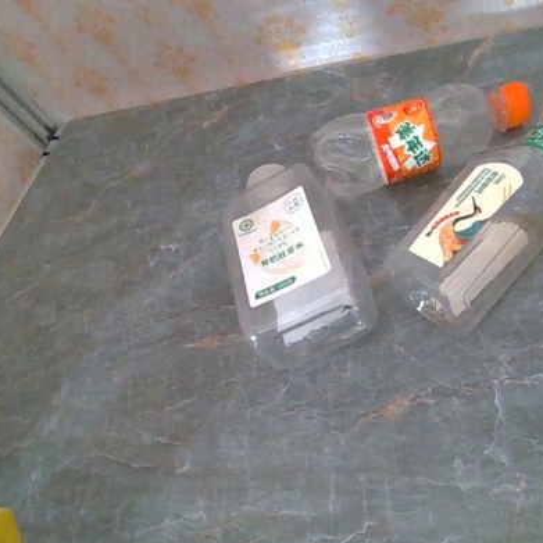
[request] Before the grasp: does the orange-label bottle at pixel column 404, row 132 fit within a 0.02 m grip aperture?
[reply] no
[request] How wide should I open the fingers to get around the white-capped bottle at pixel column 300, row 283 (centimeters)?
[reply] 8.7 cm
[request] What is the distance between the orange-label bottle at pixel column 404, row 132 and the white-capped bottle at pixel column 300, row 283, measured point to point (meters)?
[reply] 0.133 m
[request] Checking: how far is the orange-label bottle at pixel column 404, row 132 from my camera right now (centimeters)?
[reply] 37.8 cm
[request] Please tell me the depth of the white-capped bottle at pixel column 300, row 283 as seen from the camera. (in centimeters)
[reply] 35.2 cm
